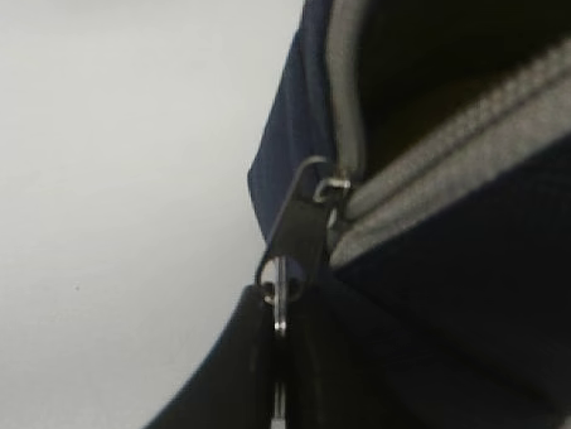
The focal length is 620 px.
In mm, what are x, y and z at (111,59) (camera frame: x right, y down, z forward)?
(-67, -59, 236)

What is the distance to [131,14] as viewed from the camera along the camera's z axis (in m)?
0.246

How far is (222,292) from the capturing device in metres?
0.205

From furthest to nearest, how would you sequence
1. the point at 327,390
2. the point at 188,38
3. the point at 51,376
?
the point at 188,38, the point at 51,376, the point at 327,390

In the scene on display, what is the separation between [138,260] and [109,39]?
9.2 cm

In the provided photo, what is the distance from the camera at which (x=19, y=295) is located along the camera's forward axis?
19.6cm

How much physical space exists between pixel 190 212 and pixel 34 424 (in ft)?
0.263

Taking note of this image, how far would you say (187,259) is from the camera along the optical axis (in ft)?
0.683

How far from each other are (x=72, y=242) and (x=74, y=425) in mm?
57

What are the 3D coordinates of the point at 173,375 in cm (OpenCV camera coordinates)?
(-3.5, 5.0, 19.3)

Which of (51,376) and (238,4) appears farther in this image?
(238,4)

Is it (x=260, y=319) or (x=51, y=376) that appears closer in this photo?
(x=260, y=319)

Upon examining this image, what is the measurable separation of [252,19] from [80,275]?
0.125 metres

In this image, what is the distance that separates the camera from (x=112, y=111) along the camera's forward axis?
0.745 ft

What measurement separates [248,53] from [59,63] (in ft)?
0.236

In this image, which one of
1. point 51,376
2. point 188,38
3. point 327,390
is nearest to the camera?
point 327,390

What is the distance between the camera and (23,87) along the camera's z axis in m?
0.225

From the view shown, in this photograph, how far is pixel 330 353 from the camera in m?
0.091

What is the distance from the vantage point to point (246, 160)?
0.741 feet

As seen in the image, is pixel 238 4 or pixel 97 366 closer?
pixel 97 366

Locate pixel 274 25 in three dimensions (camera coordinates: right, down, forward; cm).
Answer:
(-0.5, -7.8, 25.4)

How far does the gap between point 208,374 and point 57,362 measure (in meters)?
0.121

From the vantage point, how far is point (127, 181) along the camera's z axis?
217 mm
